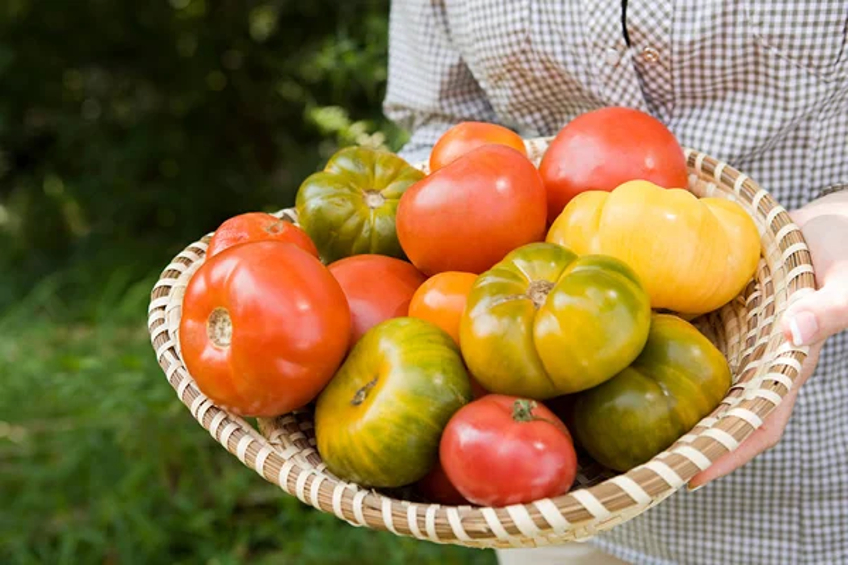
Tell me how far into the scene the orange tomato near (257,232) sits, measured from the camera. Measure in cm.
~84.9 centimeters
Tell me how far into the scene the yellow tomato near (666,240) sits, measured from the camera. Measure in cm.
~77.7 centimeters
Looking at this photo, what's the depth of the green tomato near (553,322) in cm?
~72.9 centimeters
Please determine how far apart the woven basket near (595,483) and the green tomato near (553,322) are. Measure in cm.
~10.1 centimeters
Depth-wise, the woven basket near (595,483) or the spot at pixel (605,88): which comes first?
The woven basket near (595,483)
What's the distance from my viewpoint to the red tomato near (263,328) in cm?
~75.3 centimeters
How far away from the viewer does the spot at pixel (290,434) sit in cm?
~79.7 centimeters
